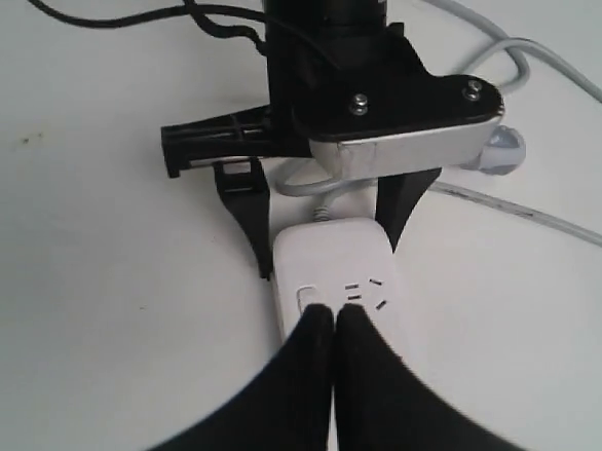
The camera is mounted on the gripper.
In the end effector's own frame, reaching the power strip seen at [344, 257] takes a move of 10 mm to the right, 50 mm down and 175 mm forward.
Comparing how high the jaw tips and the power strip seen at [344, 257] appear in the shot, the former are lower.
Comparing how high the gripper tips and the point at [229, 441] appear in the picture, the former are higher.
